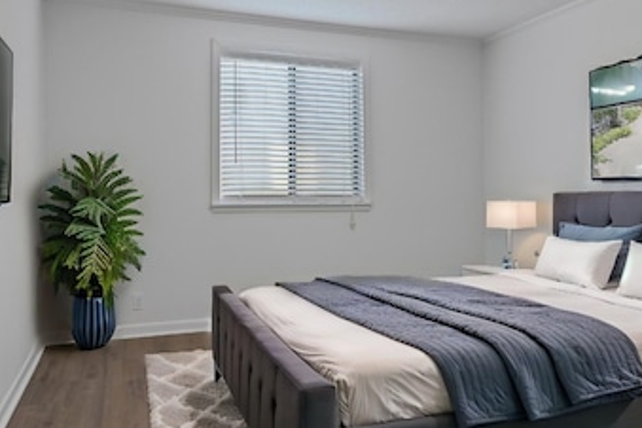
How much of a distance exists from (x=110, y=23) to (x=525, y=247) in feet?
13.1

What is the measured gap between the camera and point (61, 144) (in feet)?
14.8

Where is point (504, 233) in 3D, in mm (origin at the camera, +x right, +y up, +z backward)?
(1770, -192, -5523)

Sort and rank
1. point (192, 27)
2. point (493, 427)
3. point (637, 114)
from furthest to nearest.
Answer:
point (192, 27) > point (637, 114) > point (493, 427)

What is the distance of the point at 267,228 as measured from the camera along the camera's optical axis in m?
5.09

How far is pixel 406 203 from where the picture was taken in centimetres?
556

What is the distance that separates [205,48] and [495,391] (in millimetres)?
3838

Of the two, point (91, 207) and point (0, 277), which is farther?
point (91, 207)

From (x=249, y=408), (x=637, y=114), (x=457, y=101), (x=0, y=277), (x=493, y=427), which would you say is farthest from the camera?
(x=457, y=101)

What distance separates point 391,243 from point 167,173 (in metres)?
2.16

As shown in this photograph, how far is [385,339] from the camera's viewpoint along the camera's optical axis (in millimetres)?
2265

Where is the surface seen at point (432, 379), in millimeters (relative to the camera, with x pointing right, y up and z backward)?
(393, -581, -2013)

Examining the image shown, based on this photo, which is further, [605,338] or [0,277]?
[0,277]

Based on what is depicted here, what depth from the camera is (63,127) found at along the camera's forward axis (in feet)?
14.8

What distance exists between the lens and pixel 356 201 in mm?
5361

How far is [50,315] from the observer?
447 cm

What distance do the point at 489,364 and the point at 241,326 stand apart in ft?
3.77

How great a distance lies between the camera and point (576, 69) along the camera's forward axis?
179 inches

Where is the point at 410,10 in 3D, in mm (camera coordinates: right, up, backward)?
(742, 1690, -4788)

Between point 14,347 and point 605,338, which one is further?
point 14,347

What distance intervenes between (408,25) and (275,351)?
153 inches

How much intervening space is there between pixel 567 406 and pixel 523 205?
2.91 metres

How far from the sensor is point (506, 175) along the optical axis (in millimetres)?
5440
